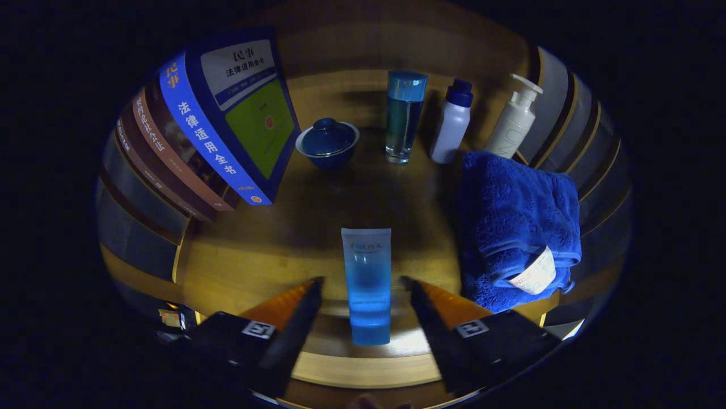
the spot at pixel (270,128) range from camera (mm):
193
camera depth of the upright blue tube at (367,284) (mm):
143
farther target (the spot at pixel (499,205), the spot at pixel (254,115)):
spot at pixel (254,115)
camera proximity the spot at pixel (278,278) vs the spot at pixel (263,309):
spot at pixel (263,309)
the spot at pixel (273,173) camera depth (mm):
217
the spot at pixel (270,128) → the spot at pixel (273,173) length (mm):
70
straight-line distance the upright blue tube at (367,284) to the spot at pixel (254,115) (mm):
230
